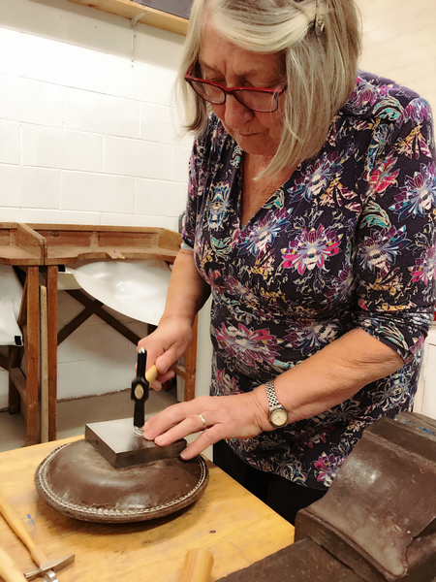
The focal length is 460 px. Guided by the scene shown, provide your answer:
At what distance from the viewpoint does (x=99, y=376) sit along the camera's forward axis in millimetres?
3156

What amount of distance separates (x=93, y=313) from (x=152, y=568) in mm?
2495

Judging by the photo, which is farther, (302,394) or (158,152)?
(158,152)

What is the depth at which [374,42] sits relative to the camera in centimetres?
316

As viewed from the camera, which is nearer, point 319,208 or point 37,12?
point 319,208

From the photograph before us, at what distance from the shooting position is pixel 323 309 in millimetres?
899

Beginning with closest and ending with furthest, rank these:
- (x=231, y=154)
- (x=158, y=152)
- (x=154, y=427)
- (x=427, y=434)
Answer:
(x=427, y=434) < (x=154, y=427) < (x=231, y=154) < (x=158, y=152)

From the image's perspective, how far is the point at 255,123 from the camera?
2.92 ft

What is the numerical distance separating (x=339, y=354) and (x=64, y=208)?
2.31 metres

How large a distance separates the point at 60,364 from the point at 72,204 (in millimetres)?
1027

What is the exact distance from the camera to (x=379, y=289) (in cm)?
83

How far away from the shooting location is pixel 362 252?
841 mm

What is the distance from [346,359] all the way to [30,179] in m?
2.34

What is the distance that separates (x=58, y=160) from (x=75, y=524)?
2371 mm

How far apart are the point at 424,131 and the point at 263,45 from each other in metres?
0.31

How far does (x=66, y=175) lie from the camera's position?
2.74 metres

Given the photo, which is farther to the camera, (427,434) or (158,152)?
(158,152)

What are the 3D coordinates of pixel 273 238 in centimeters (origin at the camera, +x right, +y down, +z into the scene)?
(11, -10, 90)

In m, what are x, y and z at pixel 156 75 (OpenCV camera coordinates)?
(-0.39, -1.37, 2.94)

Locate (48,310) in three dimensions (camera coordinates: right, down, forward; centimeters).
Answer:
(-79, 9, 216)

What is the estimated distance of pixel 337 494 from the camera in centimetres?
65

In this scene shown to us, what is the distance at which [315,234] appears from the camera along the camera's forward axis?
862mm

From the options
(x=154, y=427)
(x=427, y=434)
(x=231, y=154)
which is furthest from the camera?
(x=231, y=154)
